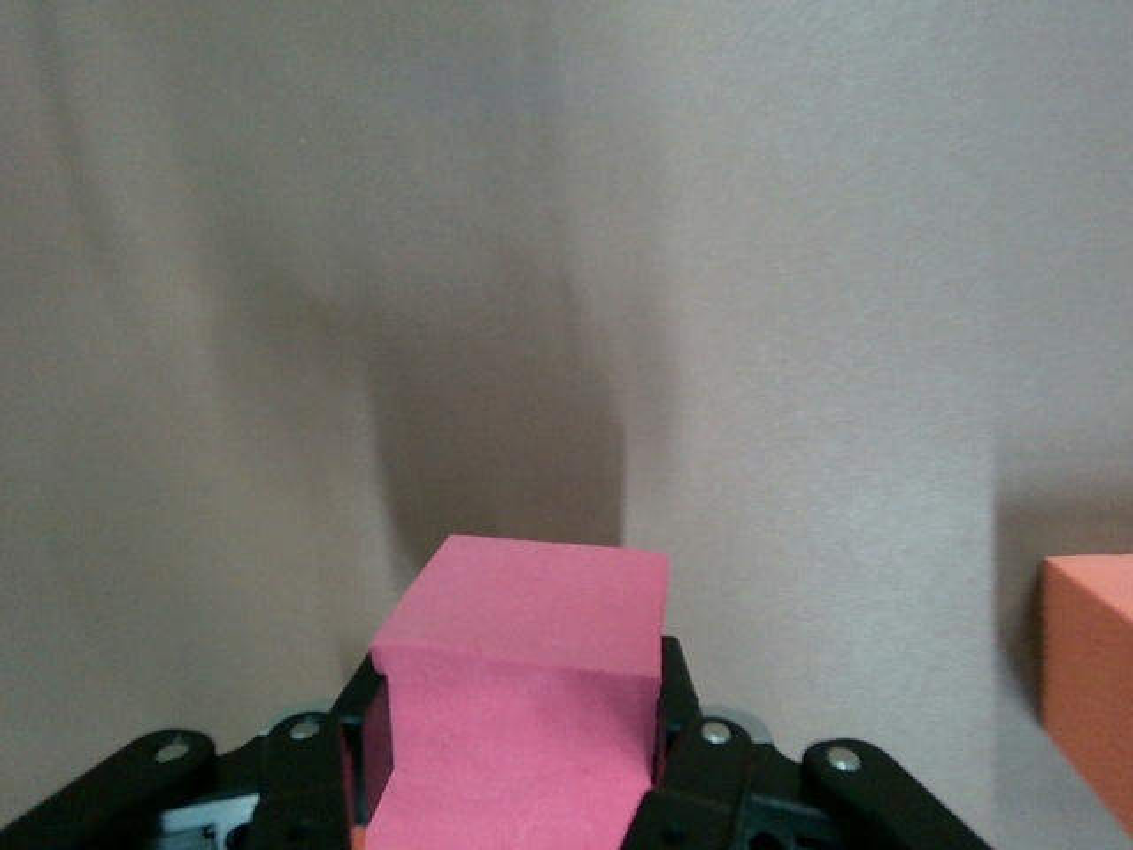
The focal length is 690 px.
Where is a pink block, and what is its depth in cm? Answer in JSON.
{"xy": [517, 654], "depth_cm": 13.3}
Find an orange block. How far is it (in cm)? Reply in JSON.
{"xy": [1087, 588], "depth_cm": 18.2}
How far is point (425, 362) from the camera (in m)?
0.224
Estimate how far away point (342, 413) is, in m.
0.232
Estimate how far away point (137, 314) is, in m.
0.237
